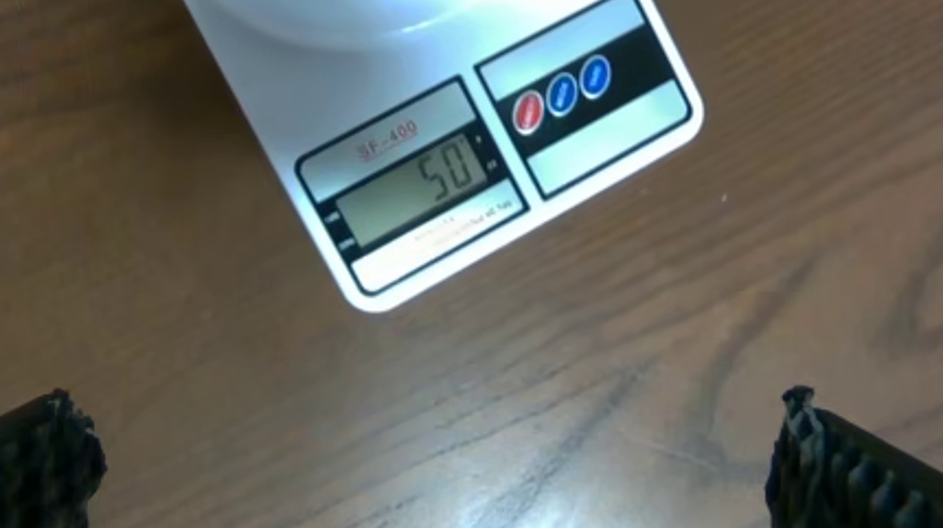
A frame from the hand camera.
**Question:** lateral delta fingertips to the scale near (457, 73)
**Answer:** 0.006 meters right.

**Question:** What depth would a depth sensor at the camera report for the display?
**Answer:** 0.254 meters.

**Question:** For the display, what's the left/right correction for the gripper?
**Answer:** 0.004 meters left.

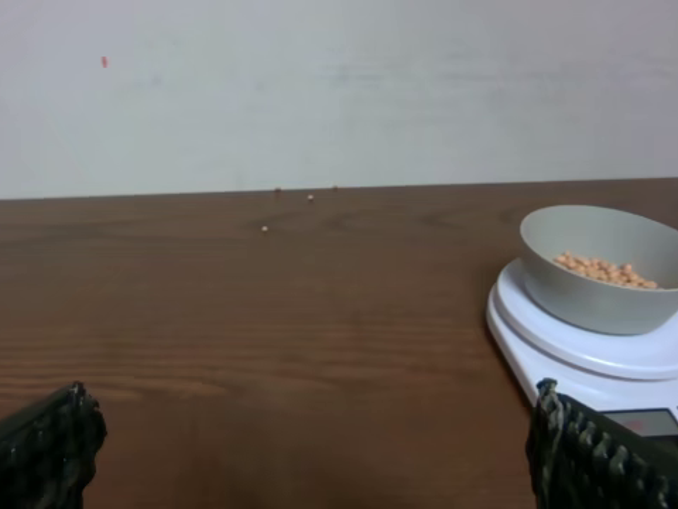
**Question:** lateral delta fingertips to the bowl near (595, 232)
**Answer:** 0.220 meters right.

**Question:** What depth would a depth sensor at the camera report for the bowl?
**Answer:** 0.363 meters.

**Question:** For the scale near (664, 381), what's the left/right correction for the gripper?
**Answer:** 0.218 meters right.

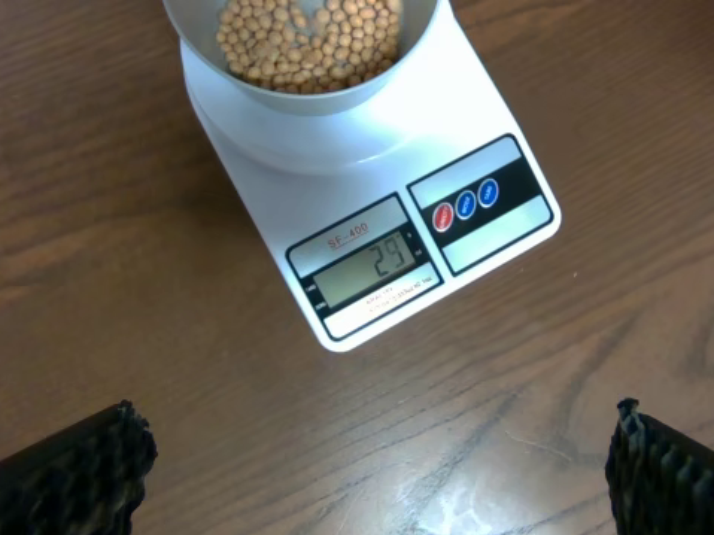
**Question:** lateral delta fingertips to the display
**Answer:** 0.001 meters right.

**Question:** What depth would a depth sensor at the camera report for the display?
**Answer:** 0.257 meters.

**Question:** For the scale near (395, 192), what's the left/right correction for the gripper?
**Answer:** 0.006 meters right.

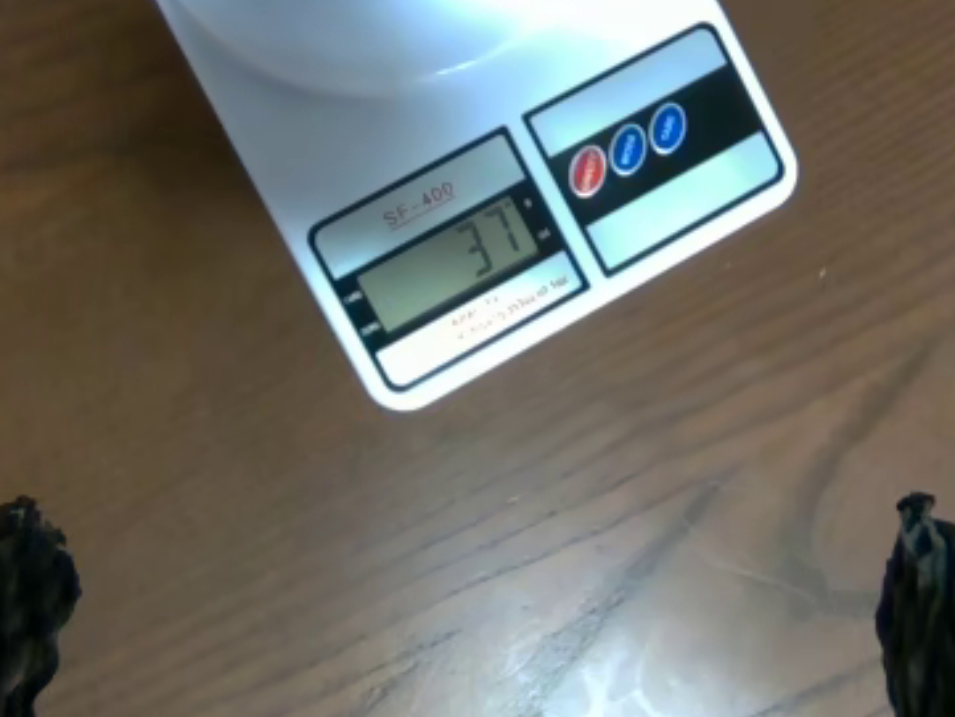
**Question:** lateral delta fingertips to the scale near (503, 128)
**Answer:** 0.006 meters right.

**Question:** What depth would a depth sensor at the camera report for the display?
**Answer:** 0.257 meters.

